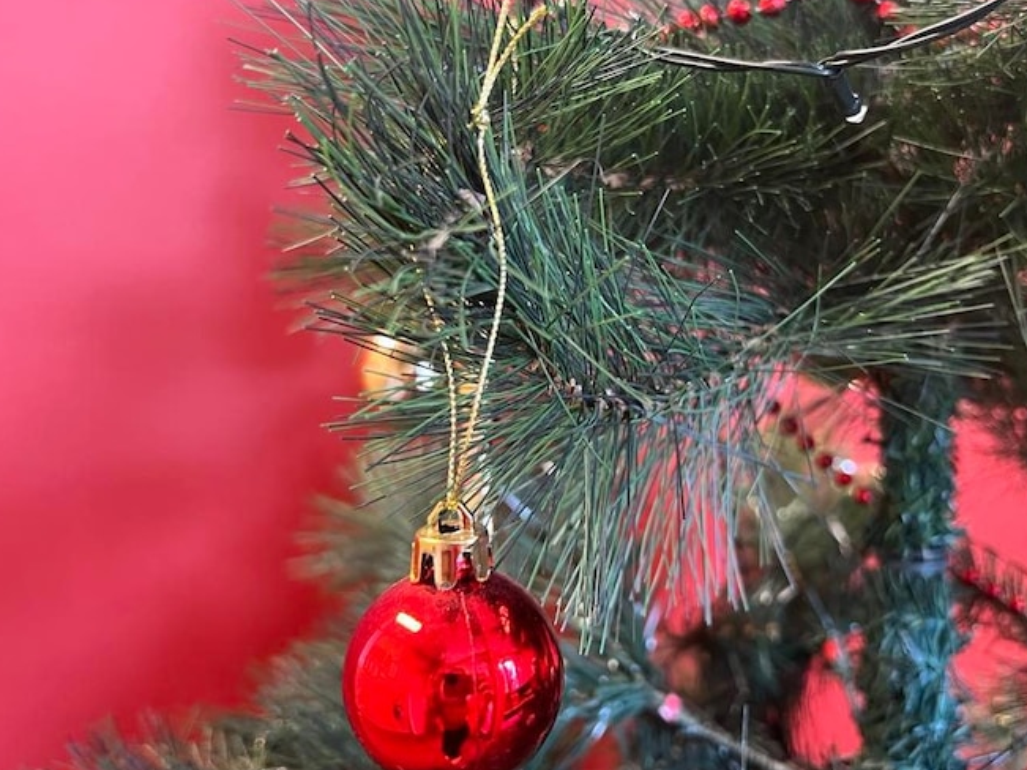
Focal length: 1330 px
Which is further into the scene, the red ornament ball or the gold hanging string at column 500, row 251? the red ornament ball
